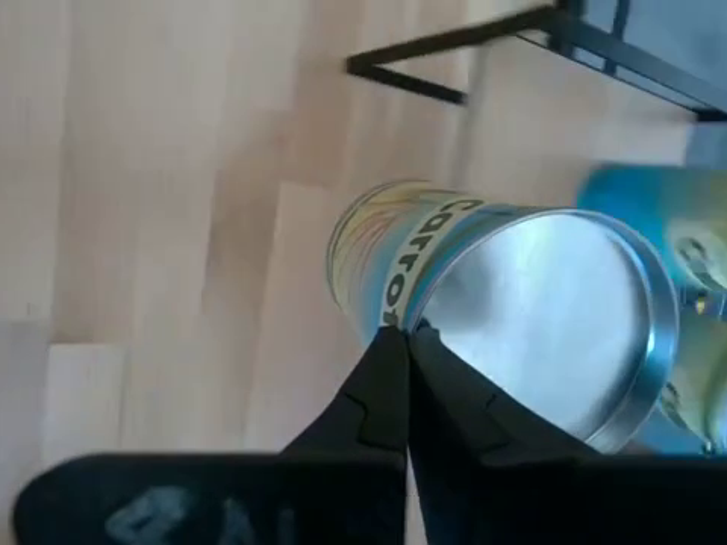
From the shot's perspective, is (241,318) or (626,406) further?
(241,318)

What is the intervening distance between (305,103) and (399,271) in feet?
0.87

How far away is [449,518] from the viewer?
69 millimetres

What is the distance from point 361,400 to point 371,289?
6.8 centimetres

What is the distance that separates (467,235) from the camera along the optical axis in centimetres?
11.5

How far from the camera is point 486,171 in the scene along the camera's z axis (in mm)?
263

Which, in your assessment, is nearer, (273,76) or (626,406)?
(626,406)

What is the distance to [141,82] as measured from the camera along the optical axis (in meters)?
0.30

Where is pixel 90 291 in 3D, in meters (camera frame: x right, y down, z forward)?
(-0.175, 0.012, 0.308)

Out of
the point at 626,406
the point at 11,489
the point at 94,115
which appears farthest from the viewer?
the point at 11,489

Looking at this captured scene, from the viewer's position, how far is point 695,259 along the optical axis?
253 millimetres

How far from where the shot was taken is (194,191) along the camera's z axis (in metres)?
0.33

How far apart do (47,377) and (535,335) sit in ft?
1.01

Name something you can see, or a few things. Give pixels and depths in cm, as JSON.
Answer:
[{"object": "yellowish carrot can", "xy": [499, 327], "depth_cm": 12.9}]

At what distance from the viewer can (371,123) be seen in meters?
0.38

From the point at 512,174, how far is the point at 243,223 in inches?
7.31

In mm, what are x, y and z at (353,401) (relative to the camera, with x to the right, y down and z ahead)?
(-1, 18, 70)

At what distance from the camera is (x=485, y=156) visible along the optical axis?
0.26 meters
